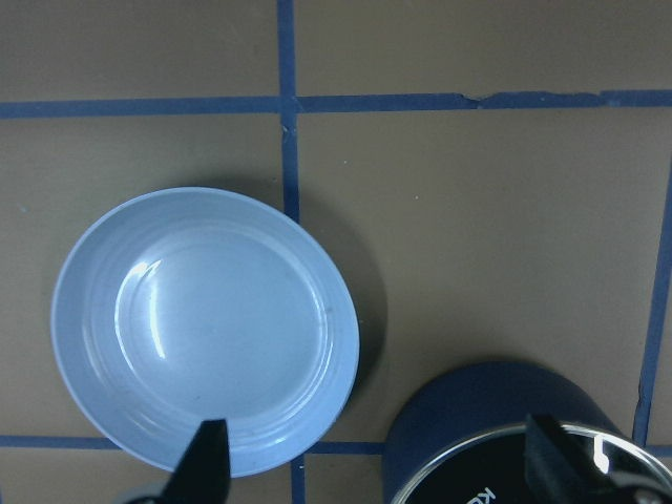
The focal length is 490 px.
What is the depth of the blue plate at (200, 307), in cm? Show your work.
True size ≈ 19.9 cm
Edge pixels: (52, 315), (358, 345)
Apparent size = sqrt((358 - 52)^2 + (345 - 315)^2) = 307 px
Distance = focal length * true size / apparent size = 490 * 19.9 / 307 = 31.8 cm
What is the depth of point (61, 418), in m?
0.36
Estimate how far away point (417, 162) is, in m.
0.30
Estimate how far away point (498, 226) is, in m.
0.31
